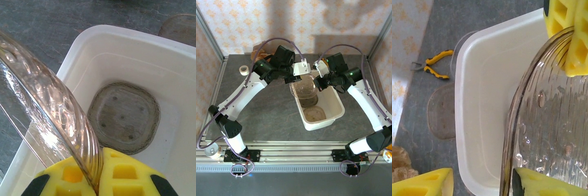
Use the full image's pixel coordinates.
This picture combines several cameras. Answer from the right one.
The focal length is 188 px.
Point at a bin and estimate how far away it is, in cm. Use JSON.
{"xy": [485, 113], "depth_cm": 32.8}
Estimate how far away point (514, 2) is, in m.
0.472
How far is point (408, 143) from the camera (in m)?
0.538
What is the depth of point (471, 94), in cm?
29.8
